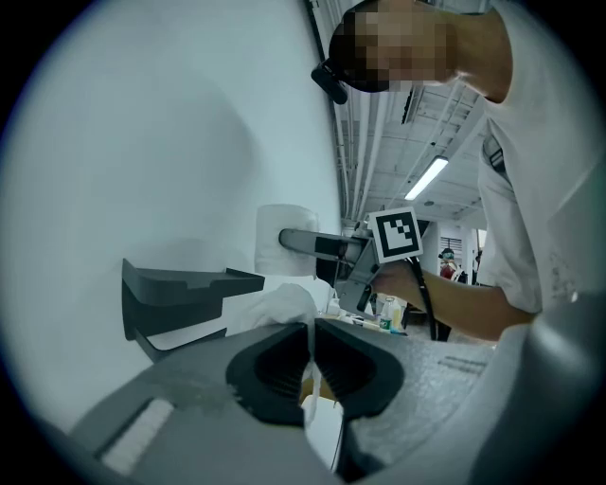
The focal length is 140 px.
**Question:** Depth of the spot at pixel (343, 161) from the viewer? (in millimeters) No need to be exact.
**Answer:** around 1691mm

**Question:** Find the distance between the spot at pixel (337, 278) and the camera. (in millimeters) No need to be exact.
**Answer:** around 199mm

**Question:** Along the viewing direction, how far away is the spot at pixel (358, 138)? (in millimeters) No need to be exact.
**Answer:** around 1407mm

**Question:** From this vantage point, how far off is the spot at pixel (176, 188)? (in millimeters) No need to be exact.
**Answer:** around 145mm

